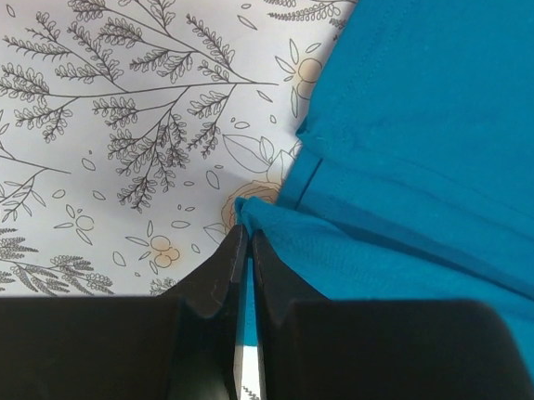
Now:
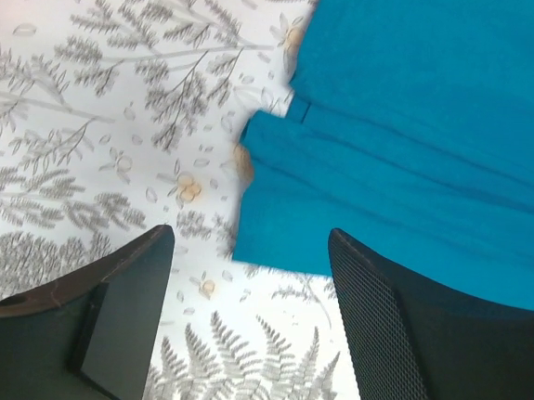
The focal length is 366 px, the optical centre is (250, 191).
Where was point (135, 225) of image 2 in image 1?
[100, 291]
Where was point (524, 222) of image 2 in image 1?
out of view
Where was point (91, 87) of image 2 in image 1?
[37, 130]
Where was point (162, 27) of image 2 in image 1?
[128, 54]
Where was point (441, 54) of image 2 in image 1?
[506, 98]
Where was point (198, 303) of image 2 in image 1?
hidden
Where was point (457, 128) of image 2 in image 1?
[512, 193]
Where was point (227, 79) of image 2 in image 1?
[214, 123]
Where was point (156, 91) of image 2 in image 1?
[122, 137]
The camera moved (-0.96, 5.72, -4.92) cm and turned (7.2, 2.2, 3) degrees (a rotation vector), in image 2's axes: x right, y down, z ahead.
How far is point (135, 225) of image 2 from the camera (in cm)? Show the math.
In image 1: (100, 291)
Lens distortion: small
With the camera's turn undone = (100, 291) rotated by (-7.2, -2.2, -3) degrees = (83, 353)
Disparity in y = 353 − 225 = 128 px
Pixels from centre = 353 − 191 = 162 px
Depth = (focal length × move down − pixels from centre × move ahead) / disparity = (366 × 5.72 − 162 × (-4.92)) / 128 = (2093.52 − (-797.04)) / 128 = 2890.56 / 128 = 22.6 cm
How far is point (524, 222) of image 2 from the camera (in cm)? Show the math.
In image 1: out of view, so can't triangulate
Depth ≈ 25.0 cm
